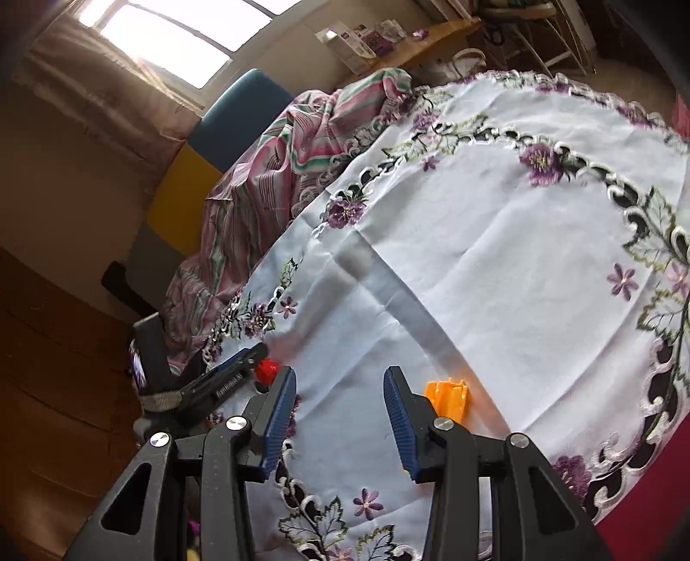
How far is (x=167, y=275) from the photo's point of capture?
3.255ft

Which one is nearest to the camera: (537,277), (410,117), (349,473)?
(537,277)

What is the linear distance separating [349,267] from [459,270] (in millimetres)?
140

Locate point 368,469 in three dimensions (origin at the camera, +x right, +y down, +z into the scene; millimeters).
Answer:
(24, 139, 188)

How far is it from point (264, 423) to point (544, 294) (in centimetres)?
19.5

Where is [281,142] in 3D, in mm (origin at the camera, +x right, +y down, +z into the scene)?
(-134, -372, 530)

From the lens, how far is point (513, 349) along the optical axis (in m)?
0.154

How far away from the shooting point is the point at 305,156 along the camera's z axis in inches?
18.37

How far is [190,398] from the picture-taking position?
0.610ft

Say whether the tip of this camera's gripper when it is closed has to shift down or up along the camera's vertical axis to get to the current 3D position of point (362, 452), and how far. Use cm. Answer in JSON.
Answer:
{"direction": "down", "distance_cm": 9.2}

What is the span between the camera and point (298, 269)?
381 millimetres

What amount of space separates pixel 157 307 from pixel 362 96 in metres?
1.238

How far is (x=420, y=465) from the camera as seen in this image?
0.205 feet

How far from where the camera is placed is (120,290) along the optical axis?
3.469 ft

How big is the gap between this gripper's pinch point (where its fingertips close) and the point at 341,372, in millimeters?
134

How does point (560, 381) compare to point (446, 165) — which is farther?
point (446, 165)

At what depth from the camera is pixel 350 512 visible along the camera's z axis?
173mm

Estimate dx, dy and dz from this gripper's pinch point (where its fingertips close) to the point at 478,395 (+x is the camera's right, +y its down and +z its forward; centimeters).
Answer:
(9.6, 2.9, 2.8)

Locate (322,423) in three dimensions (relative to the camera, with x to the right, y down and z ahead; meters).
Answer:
(-0.017, 0.121, 0.244)

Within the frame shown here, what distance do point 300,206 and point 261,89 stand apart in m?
0.611

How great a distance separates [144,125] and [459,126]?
1.048 meters

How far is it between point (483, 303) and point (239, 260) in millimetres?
631

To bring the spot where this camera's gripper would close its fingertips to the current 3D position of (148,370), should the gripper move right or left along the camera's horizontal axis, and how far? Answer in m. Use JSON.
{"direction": "left", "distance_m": 0.160}

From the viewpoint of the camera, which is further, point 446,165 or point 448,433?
point 446,165

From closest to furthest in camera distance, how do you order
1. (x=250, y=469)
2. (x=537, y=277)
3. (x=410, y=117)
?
(x=250, y=469) → (x=537, y=277) → (x=410, y=117)

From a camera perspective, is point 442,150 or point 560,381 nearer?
point 560,381

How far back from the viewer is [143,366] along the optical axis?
0.565ft
